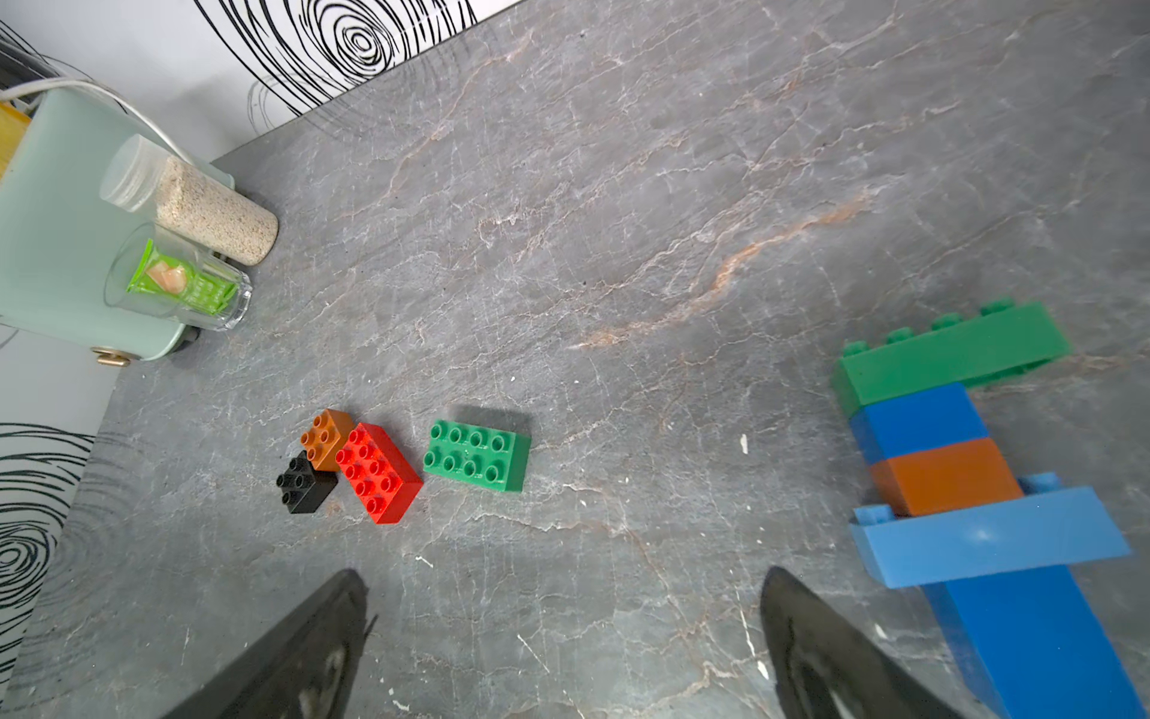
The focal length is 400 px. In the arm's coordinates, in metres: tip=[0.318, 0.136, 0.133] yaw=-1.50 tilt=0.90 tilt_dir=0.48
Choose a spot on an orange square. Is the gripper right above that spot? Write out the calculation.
Orange square: pixel (960, 475)
Where the gripper would land: (677, 548)
Offset right in the picture: about 0.106 m
Offset up in the picture: about 0.028 m
Picture right, in the arm's axes = (cos(yaw), sin(yaw)) = (cos(-1.50), sin(-1.50)) = (0.071, -0.997)
Picture up, in the arm's axes = (-sin(yaw), cos(yaw)) = (0.997, 0.071)
Move = offset right * picture right + offset up * picture up = 0.106 * (0.071, -0.997) + 0.028 * (0.997, 0.071) = (0.035, -0.104) m
Goal = tip + move = (0.318, 0.136) + (0.035, -0.104) = (0.353, 0.032) m
Length of the move = sqrt(0.035^2 + (-0.104)^2) = 0.110 m
Lined up (within 0.02 m)? 0.110 >= 0.02, so no
